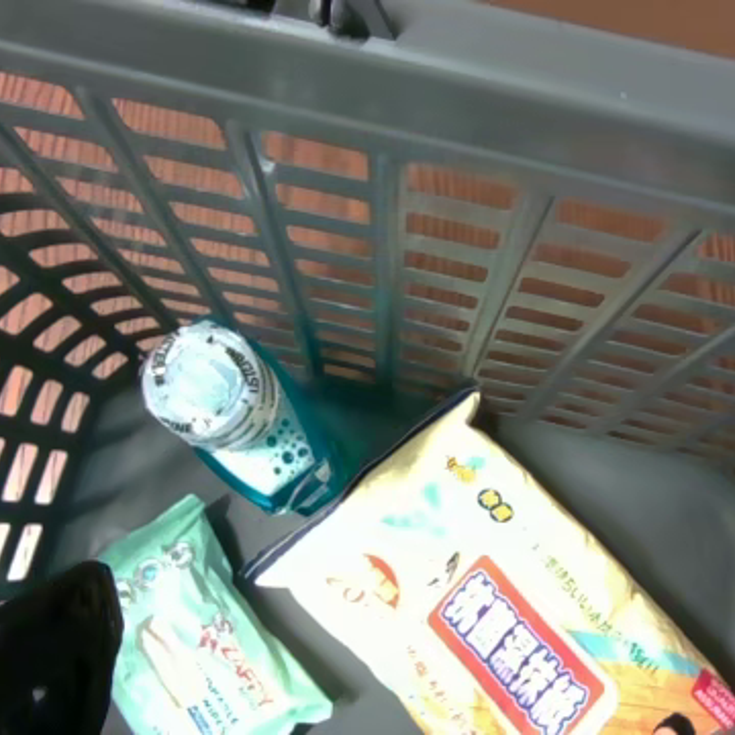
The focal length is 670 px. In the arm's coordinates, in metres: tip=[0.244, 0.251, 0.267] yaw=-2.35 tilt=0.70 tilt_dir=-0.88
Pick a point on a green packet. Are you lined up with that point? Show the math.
Green packet: pixel (209, 680)
Where the gripper would land if it went straight down: (386, 553)
Error right in the picture: about -0.078 m
Error up in the picture: about -0.056 m
Picture right, in the arm's axes = (cos(yaw), sin(yaw)) = (cos(-2.35), sin(-2.35)) = (-0.703, -0.711)
Picture up, in the arm's axes = (-sin(yaw), cos(yaw)) = (0.711, -0.703)
Move = error right * picture right + error up * picture up = -0.078 * (-0.703, -0.711) + (-0.056) * (0.711, -0.703) = (0.015, 0.095) m
New position = tip + move = (0.244, 0.251) + (0.015, 0.095) = (0.259, 0.346) m
Distance to move = sqrt(0.015^2 + 0.095^2) = 0.096 m
Lined up (within 0.02 m)? 0.096 >= 0.02, so no
